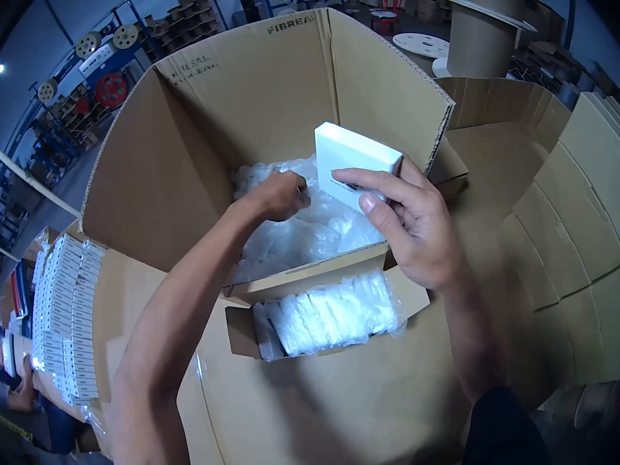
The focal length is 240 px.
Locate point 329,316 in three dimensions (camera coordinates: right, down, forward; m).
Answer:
(0.030, 0.123, 0.337)

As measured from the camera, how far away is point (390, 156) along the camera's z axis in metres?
0.19

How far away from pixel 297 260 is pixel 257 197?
19.3 centimetres

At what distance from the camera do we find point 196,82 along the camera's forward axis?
30.5 centimetres

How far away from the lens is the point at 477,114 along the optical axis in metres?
0.54

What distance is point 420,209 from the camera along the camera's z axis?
0.18 meters

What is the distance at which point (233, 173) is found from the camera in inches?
20.42

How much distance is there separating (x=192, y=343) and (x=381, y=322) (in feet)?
0.82

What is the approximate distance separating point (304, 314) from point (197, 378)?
1.011 feet

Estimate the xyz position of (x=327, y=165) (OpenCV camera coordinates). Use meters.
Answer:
(0.018, -0.069, 0.241)

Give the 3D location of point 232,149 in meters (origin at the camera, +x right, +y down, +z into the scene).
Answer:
(-0.162, -0.174, 0.462)

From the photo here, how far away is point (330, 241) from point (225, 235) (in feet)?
0.73

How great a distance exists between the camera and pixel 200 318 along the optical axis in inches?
8.36

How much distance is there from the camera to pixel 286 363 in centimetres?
40.3

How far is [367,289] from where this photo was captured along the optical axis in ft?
1.11

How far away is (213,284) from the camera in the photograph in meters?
0.23

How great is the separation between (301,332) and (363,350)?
0.448 ft
